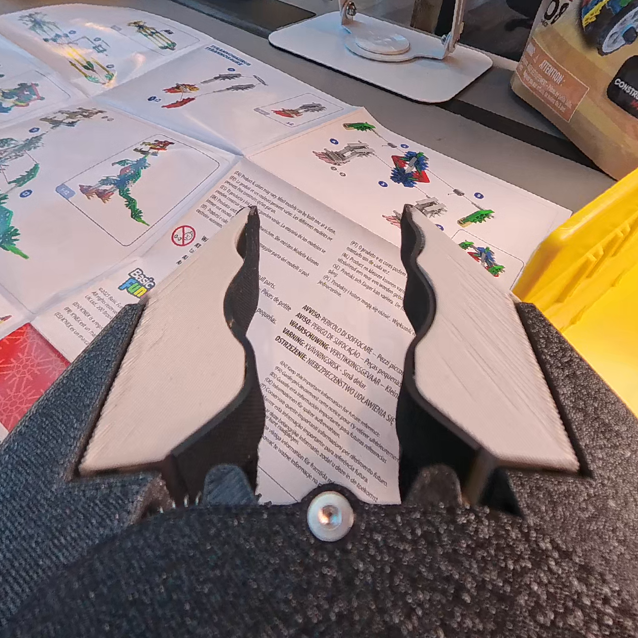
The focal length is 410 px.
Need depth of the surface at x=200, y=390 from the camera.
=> 7.6 centimetres
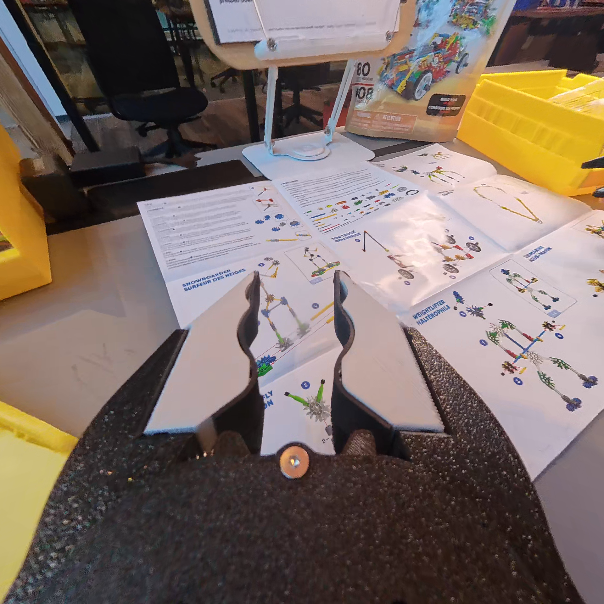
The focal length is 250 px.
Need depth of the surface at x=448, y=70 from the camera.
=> 45.6 centimetres
